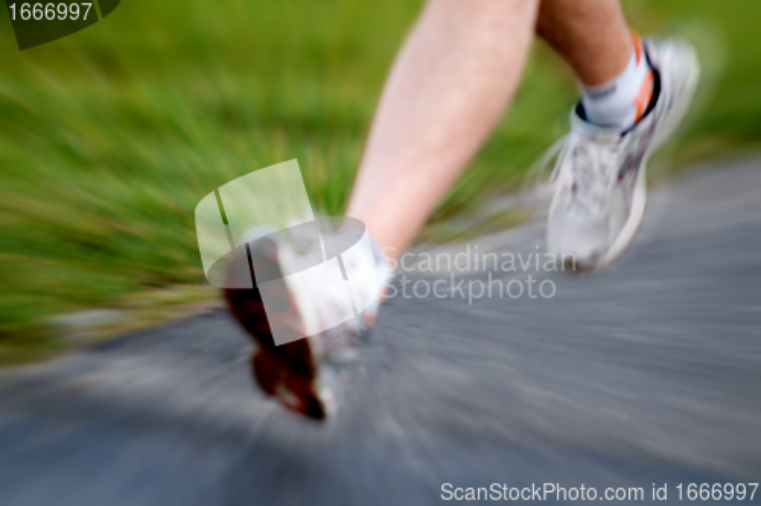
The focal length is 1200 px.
Query: the white running shoe at (614, 168), width
Result: About 0.3 feet, judging by the image.
Query: The white sock at (621, 93) or the shoe sole at (270, 355): which one is farther away from the camera?
Result: The white sock is the more distant one.
